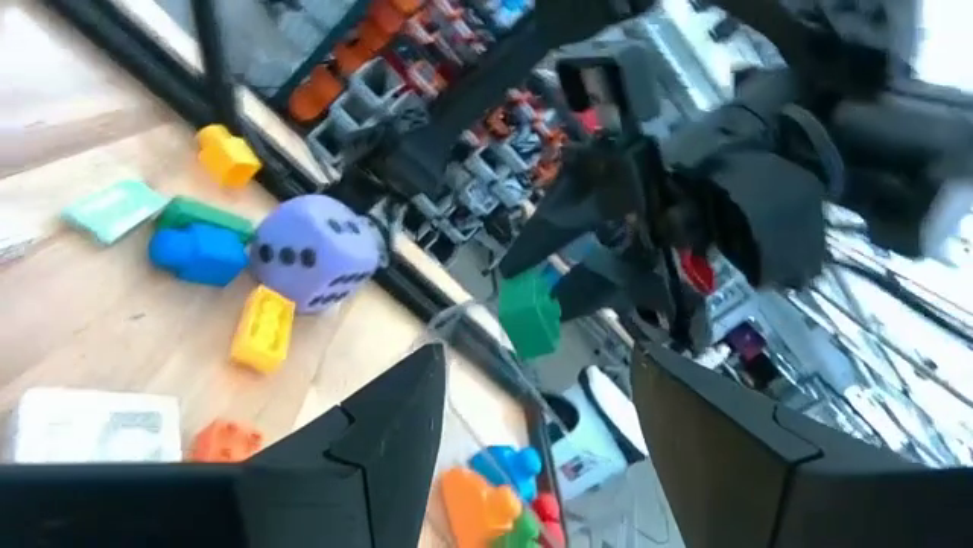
The vertical direction in the picture that takes the yellow brick at (262,340) to the purple die is up.
Answer: to be horizontally centred in the photo, the green brick at (187,210) moves right.
Looking at the purple die, you'd find the gripper off to the right in this shot.
Considering only the image's vertical axis, the way the green brick at (187,210) lies from the yellow brick at (262,340) is up.
To come in line with the gripper, the yellow brick at (262,340) has to travel across the image to the right.
